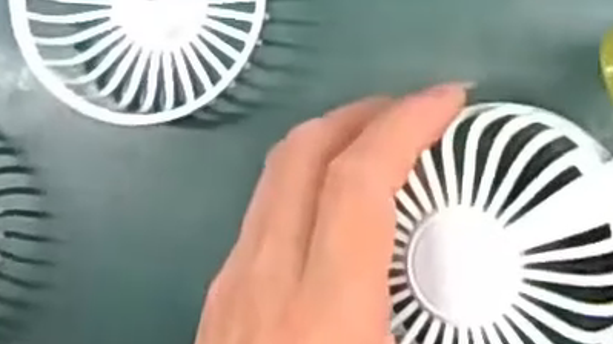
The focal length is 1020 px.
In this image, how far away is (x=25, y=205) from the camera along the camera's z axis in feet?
1.325

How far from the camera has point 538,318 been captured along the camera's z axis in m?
0.281

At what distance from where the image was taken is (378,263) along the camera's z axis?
0.880 ft

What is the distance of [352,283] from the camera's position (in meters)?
0.265

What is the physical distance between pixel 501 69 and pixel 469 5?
0.026m

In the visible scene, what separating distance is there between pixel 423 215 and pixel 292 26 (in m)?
0.112

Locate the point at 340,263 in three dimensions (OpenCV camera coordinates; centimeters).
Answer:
(0.9, 2.4, 26.7)

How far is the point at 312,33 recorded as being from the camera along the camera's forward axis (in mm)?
375

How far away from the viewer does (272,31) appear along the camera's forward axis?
0.375 meters

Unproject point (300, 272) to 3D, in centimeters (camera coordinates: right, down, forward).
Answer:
(-0.2, 2.7, 27.2)

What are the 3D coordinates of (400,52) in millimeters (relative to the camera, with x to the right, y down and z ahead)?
(34, -44, 370)

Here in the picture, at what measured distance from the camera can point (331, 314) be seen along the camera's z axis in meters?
0.263

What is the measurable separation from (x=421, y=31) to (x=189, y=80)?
0.286 ft

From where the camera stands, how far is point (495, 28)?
36.3 centimetres

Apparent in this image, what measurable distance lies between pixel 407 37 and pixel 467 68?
0.97 inches

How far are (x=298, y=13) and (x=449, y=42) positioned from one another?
0.057m

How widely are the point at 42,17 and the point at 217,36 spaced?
0.063 m

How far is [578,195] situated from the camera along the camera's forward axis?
28.1 centimetres
